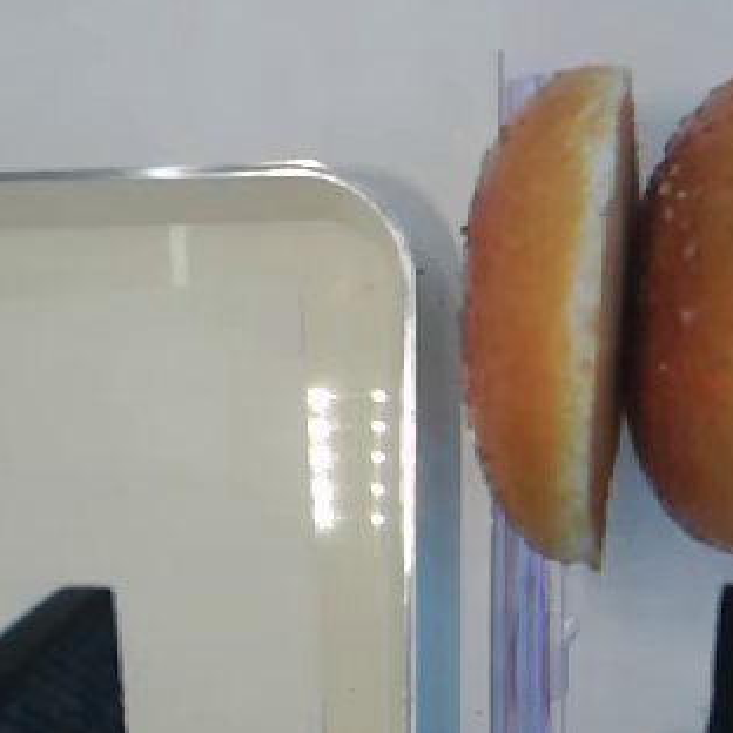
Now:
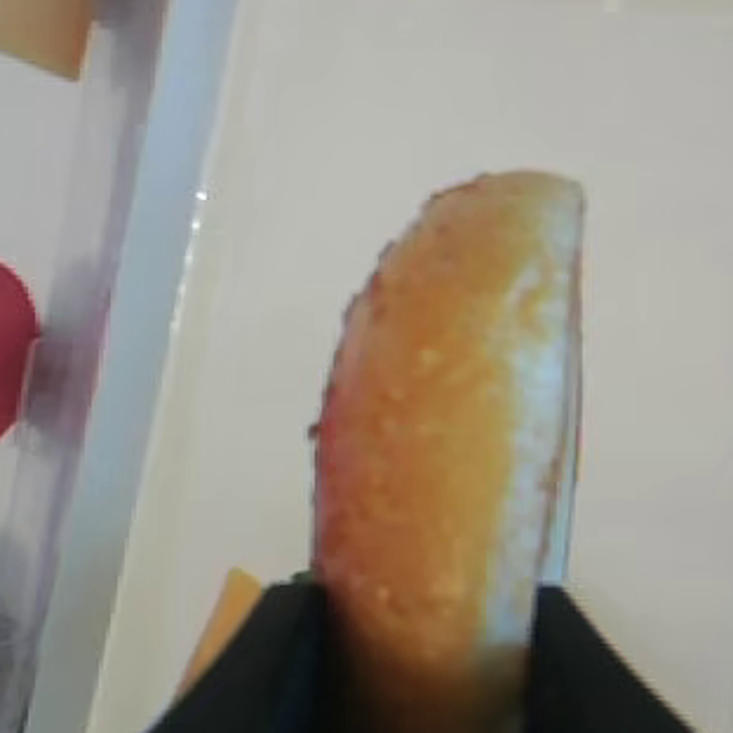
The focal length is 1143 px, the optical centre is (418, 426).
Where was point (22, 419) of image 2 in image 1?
out of view
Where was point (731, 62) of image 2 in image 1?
[133, 329]
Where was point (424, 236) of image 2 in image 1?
moved
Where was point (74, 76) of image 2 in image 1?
out of view
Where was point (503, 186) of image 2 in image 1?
moved
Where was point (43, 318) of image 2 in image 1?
out of view
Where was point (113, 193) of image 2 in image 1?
out of view
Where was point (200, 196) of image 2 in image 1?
out of view
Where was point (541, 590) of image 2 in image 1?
on the gripper
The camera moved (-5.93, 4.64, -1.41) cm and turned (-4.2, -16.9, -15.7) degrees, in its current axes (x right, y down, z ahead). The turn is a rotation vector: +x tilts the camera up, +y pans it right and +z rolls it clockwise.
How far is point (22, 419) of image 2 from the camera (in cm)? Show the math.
Same point in image 1: out of view, so can't triangulate
Depth by eye ≈ 41.9 cm
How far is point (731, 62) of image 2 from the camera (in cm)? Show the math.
Same point in image 1: (133, 329)
Lens distortion: small
With the camera's turn undone = (133, 329) rotated by (4.2, 16.9, 15.7) degrees = (518, 221)
Disparity in x = 518 - 731 = -213 px
Pixels from centre = 518 - 418 = 100 px
Depth = (focal length * move right - pixels from centre * move ahead) / disparity = (1143 * (-5.93) - 100 * (-1.41)) / (-213) = (-6777.99 - (-141)) / (-213) = -6636.99 / (-213) = 31.2 cm
